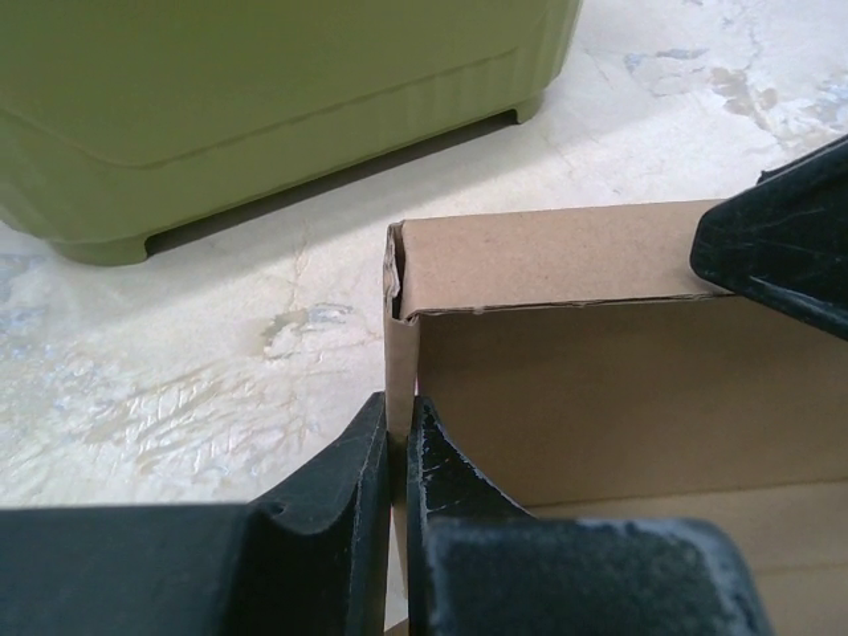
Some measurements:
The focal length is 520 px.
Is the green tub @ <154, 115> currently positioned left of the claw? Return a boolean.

true

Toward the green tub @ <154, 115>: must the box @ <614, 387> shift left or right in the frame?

left

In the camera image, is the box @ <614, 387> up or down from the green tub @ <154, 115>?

down

